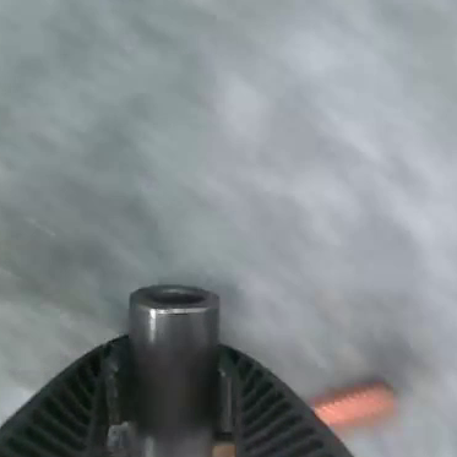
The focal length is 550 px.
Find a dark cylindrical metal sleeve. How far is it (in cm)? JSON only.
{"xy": [174, 319], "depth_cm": 11.0}
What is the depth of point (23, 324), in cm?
12.1
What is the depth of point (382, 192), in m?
0.112
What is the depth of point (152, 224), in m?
0.114
